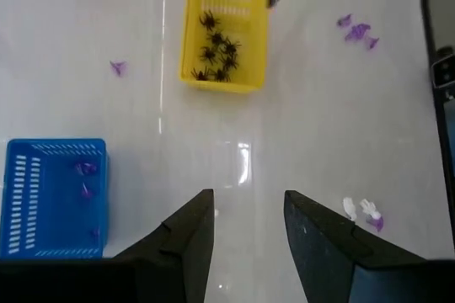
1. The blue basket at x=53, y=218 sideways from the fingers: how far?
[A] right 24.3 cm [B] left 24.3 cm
B
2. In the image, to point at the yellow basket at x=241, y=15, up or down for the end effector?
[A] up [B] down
A
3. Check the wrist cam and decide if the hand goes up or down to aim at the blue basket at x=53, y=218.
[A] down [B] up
A
